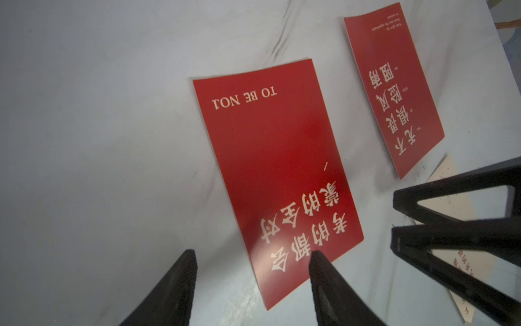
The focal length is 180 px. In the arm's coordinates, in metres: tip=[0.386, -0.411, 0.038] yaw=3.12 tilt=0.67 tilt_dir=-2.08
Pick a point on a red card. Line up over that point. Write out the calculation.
Red card: at (264, 114)
Spot straight below the gripper: (245, 247)
Error right in the image ≈ 0.013 m
Error up in the image ≈ 0.082 m
Image right, in the arm's axes = (cos(yaw), sin(yaw)) = (cos(3.12), sin(3.12)) = (-1.000, 0.022)
Image up, in the arm's axes = (-sin(yaw), cos(yaw)) = (-0.022, -1.000)
Move = error right × image right + error up × image up = 0.013 × (-1.000, 0.022) + 0.082 × (-0.022, -1.000) = (-0.015, -0.082) m
Target = tip + move = (0.386, -0.411) + (-0.015, -0.082) = (0.371, -0.493) m
Distance to move = √((-0.015)² + (-0.082)²) = 0.083 m
Already lined up (within 0.02 m)? 0.083 ≥ 0.02, so no
